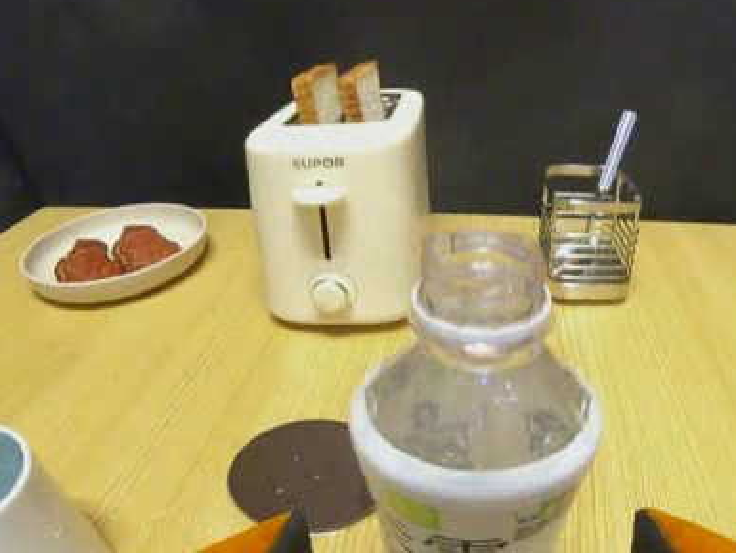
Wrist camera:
Query: Tell me how far into the scene the uncapped bottle located at (471, 458) sits, measured from the camera. (in inches)
Result: The camera depth at the uncapped bottle located at (471, 458) is 4.9 inches.
Query: Who's farther from the camera here, the coaster located at (297, 473) or the spot at (731, 140)?
Result: Of the coaster located at (297, 473) and the spot at (731, 140), the one sitting further away is the spot at (731, 140).
Query: The spot at (626, 448) — depth in inches?
Result: From where the picture was taken, the spot at (626, 448) is about 13.0 inches away.
Query: What's the depth of the spot at (599, 330) in this frame in inches?
Result: The distance from the camera to the spot at (599, 330) is 17.7 inches.
Query: Which is closer to where the photo was taken from, the spot at (517, 217) or the spot at (612, 322)?
Result: In the comparison between the spot at (517, 217) and the spot at (612, 322), the closer to the camera is the spot at (612, 322).
Query: Estimate how far the spot at (517, 217) lies from the uncapped bottle located at (471, 458) in the physical scene. (in inches)
Result: Going straight from the uncapped bottle located at (471, 458) to the spot at (517, 217) covers 22.8 inches.
Query: Could you estimate how far the spot at (230, 134) is from the camera in inches?
Result: The camera's distance to the spot at (230, 134) comes out to 29.4 inches.
Query: Are the camera and the spot at (656, 192) separated by more than 60 inches?
Result: No
